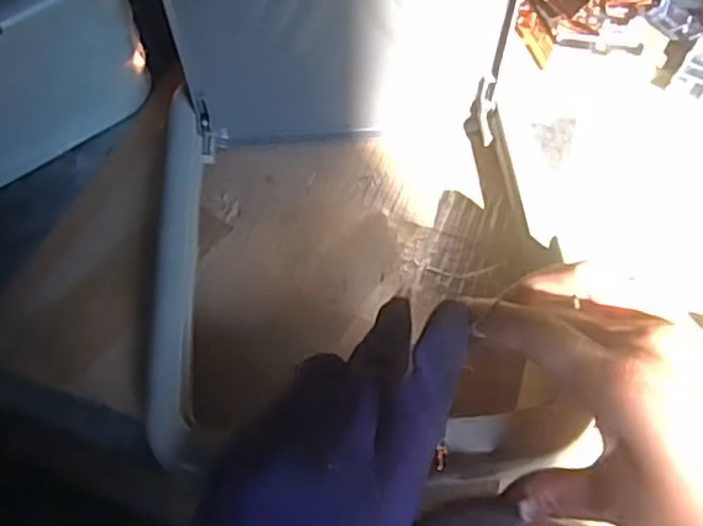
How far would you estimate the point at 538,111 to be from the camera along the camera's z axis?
0.463 meters

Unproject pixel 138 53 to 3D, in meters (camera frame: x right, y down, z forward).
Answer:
(-0.136, -0.135, 0.458)

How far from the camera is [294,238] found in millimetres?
419

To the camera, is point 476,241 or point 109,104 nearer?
point 476,241

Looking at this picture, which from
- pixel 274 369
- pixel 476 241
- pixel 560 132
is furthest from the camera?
pixel 560 132

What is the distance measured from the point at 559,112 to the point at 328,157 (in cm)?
15.3

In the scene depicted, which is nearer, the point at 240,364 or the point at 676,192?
the point at 240,364

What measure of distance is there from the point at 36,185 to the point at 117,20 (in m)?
0.115

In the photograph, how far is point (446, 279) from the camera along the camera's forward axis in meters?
0.401

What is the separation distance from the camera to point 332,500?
27.6 cm

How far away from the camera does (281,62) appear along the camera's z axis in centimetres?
40.3

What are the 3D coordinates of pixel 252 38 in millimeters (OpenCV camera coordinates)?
(-53, -121, 384)

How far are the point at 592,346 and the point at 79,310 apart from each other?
0.873ft

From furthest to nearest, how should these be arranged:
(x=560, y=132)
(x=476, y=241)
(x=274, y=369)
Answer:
(x=560, y=132) → (x=476, y=241) → (x=274, y=369)

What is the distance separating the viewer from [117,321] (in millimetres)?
392

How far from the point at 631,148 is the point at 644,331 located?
0.688 ft

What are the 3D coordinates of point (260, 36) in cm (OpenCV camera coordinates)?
(-4.9, -12.2, 38.2)

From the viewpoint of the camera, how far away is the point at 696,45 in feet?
1.565

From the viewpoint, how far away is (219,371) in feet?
1.223

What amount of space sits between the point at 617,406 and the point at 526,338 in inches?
1.58

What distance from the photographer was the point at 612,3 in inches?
20.13

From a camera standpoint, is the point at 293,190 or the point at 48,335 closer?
the point at 48,335

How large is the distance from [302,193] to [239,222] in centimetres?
4.2
